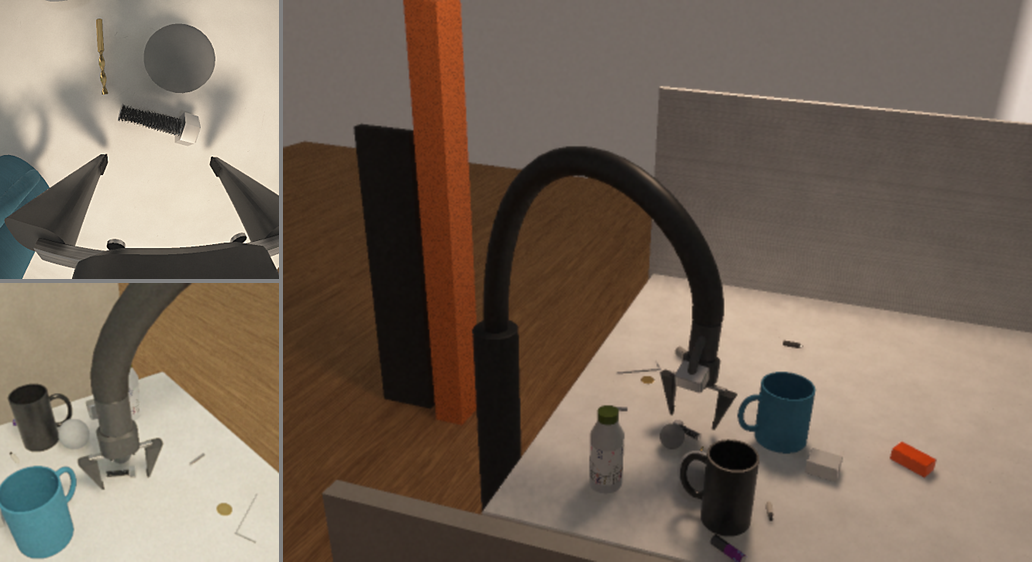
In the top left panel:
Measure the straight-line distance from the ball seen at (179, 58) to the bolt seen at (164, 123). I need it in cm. 4.5
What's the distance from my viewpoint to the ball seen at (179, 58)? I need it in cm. 6.9
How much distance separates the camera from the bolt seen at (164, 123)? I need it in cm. 10.5
